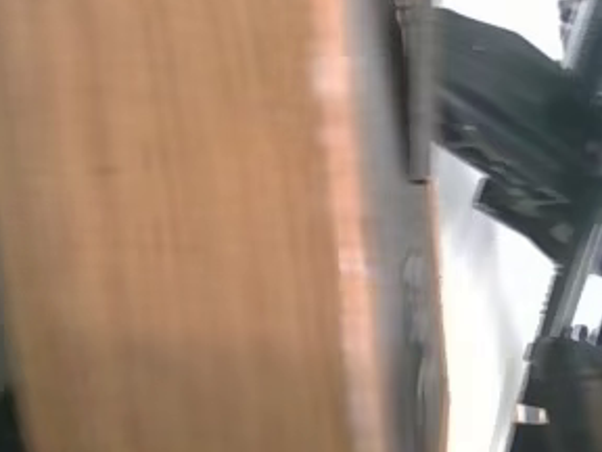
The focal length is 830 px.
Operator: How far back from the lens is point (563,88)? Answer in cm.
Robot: Around 23.0 cm
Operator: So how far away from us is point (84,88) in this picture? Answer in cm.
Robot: Around 5.7 cm
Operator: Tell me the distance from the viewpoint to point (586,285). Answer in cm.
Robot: Around 23.0 cm
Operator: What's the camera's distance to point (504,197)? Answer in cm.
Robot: Around 23.8 cm
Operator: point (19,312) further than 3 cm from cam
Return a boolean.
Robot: True
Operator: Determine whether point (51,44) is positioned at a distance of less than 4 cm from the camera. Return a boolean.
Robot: False
